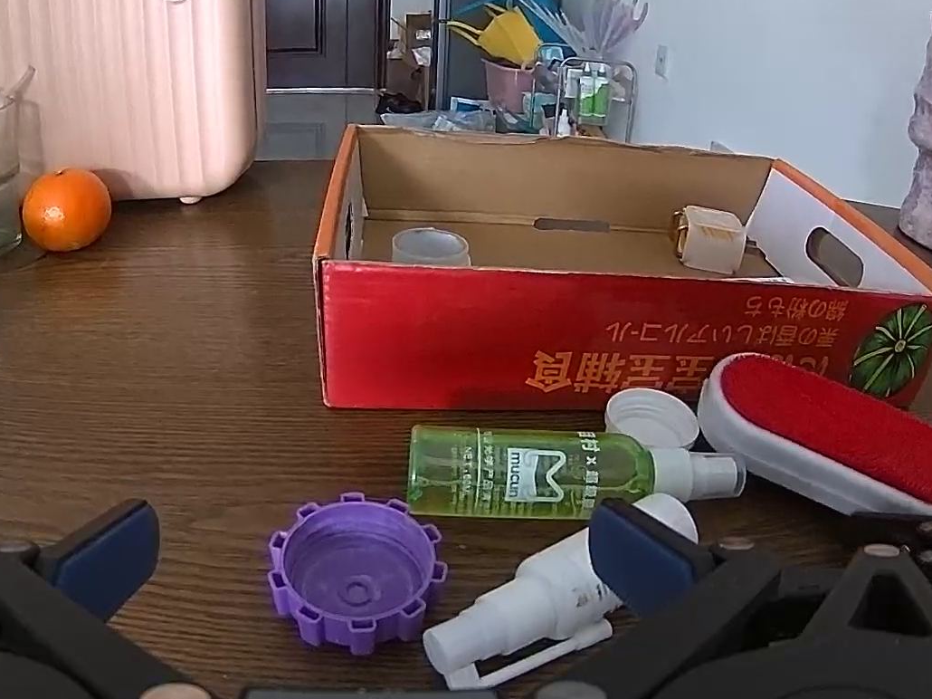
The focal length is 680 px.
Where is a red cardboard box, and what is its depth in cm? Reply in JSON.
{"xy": [633, 360], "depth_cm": 27.6}
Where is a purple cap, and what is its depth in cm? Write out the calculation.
Pixel: (356, 585)
Endpoints: (270, 589), (441, 560)
Size in the image = sqrt((441 - 270)^2 + (589 - 560)^2) = 173 px
Actual size ≈ 5.2 cm
Depth = focal length * actual size / size in the image = 680 * 5.2 / 173 = 20.4 cm
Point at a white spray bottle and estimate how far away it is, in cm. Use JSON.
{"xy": [552, 591], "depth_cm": 18.2}
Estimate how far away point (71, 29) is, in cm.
42.0
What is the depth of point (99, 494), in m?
0.246
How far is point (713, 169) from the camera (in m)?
0.453
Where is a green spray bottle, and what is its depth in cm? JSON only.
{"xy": [524, 482], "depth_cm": 22.3}
